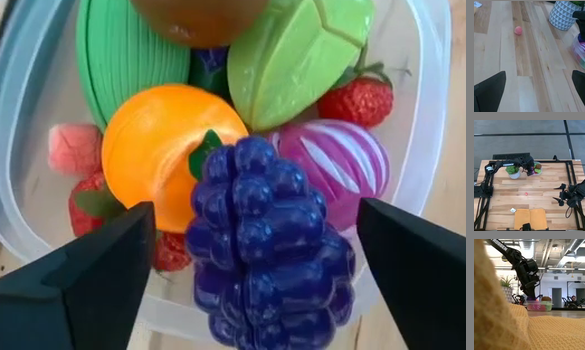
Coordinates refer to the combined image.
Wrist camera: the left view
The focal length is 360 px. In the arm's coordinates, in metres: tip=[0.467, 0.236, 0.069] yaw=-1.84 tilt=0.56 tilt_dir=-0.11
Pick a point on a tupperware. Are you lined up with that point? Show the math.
Tupperware: pixel (419, 139)
Going straight down, the gripper lands at: (254, 215)
Gap right in the image ~ 0.062 m
Gap up in the image ~ 0.027 m
Image right, in the arm's axes = (cos(yaw), sin(yaw)) = (cos(-1.84), sin(-1.84)) = (-0.266, -0.964)
Image up, in the arm's axes = (-sin(yaw), cos(yaw)) = (0.964, -0.266)
Move = gap right * image right + gap up * image up = 0.062 * (-0.266, -0.964) + 0.027 * (0.964, -0.266) = (0.010, -0.067) m
Goal = tip + move = (0.467, 0.236) + (0.010, -0.067) = (0.477, 0.169) m
Length of the move = sqrt(0.010**2 + (-0.067)**2) = 0.068 m
Lined up (within 0.02 m)? 0.068 >= 0.02, so no
